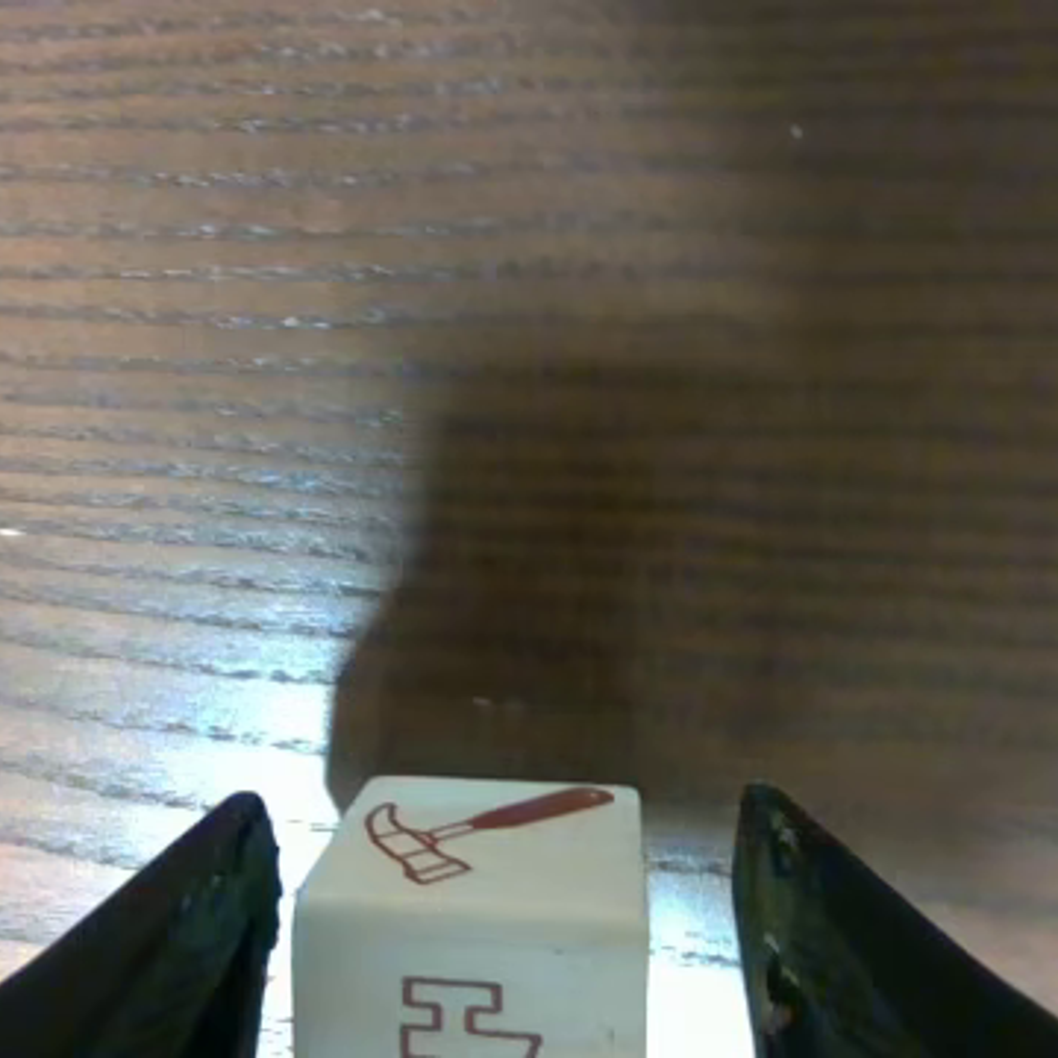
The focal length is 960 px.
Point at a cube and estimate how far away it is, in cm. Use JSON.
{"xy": [480, 994], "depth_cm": 7.6}
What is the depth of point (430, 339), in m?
0.10
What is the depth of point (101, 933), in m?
0.07
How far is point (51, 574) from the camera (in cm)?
11.3
